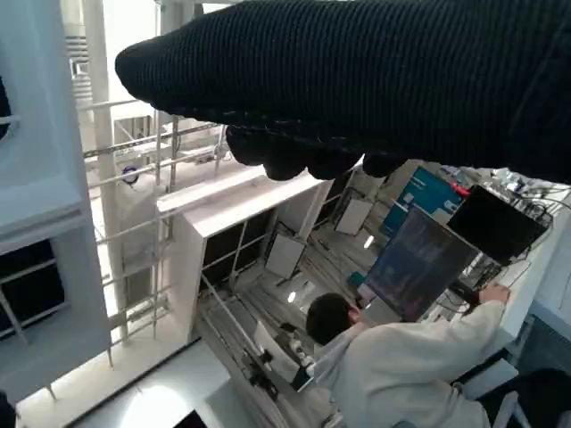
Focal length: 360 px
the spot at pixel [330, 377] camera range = 110 centimetres
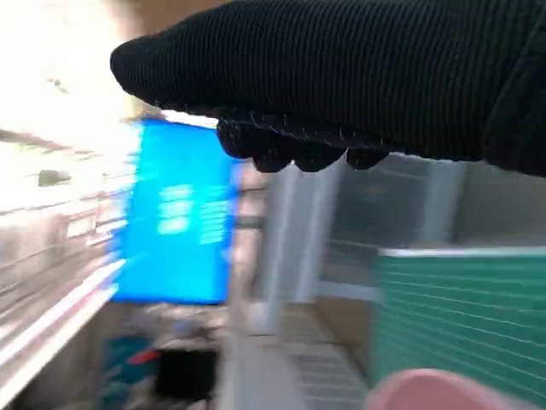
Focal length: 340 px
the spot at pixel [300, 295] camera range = 33 centimetres
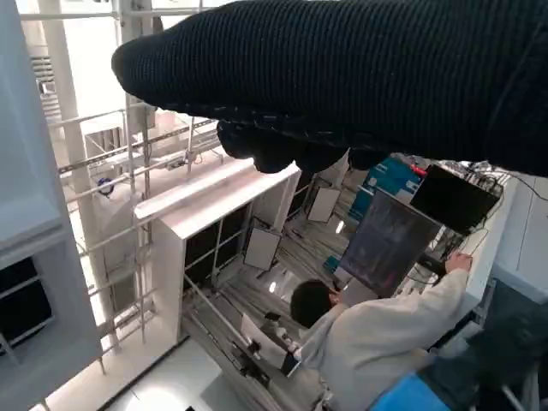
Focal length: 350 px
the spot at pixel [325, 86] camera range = 6 centimetres
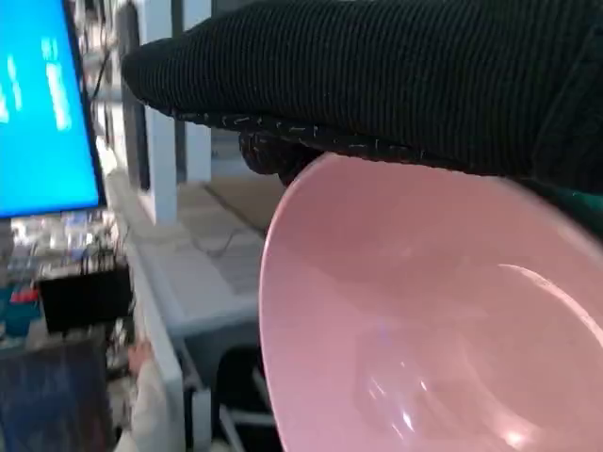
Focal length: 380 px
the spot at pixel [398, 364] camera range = 20 centimetres
